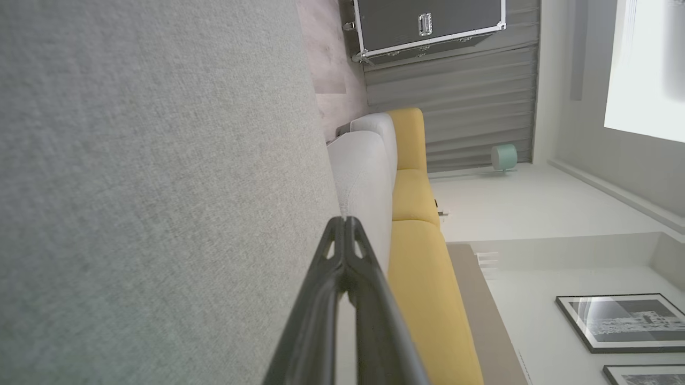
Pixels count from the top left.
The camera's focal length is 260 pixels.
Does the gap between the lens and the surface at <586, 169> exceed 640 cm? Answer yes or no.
no

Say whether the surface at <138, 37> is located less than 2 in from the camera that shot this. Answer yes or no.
no

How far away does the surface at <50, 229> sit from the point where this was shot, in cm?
7.8 cm

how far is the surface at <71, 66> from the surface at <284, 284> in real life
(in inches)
6.8 in

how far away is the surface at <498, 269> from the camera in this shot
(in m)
1.980 m

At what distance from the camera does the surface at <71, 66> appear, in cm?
8.5 cm

